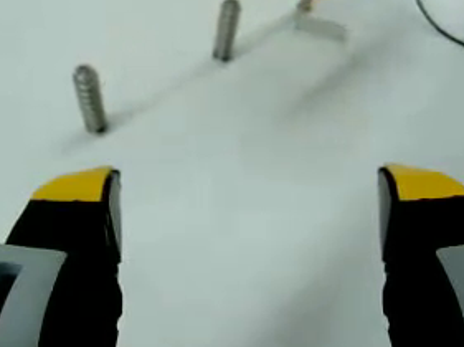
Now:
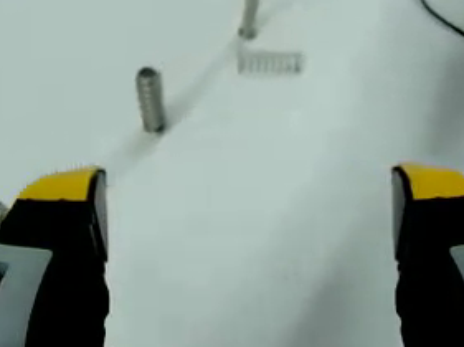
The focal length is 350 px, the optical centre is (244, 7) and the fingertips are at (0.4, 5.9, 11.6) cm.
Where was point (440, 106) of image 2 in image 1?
[447, 114]
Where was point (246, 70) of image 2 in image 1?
[302, 31]
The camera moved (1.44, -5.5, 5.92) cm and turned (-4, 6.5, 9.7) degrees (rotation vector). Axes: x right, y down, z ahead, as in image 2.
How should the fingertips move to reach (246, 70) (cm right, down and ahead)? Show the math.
In image 1: (302, 31)
Lens distortion: small
Without the rotation = (302, 31) rotated by (4, -6.5, -9.7) degrees = (263, 0)
Disparity in y = 0 - 70 = -70 px
Pixels from centre = 0 - 7 = -7 px
Depth = (focal length * move down - pixels from centre * move ahead) / disparity = (350 * (-5.5) - (-7) * 5.92) / (-70) = (-1925 - (-41.44)) / (-70) = -1883.56 / (-70) = 26.9 cm
Right of the camera = (x - centre x) * depth / focal length = (246 - 244) * 26.9 / 350 = 0.2 cm
Down from the camera = (y - centre y) * depth / focal length = (70 - 7) * 26.9 / 350 = 4.8 cm
Offset = (right, down, depth) - fingertips = (0.2, 4.8, 26.9) - (0.4, 5.9, 11.6) = (-0.2, -1.1, 15.3) cm
Would closing now pinch that exact spot? no
